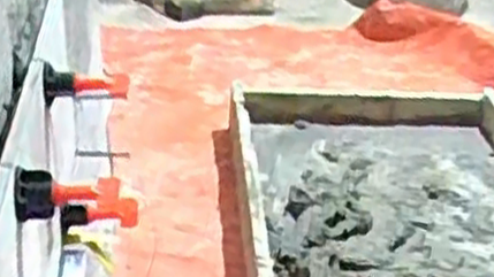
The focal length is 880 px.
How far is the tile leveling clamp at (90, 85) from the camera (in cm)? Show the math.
Endpoints: (42, 82), (127, 95)
Real size: about 6.4 cm
Apparent size = sqrt((127 - 42)^2 + (95 - 82)^2) = 86 px
Depth = focal length * real size / apparent size = 880 * 6.4 / 86 = 65.5 cm
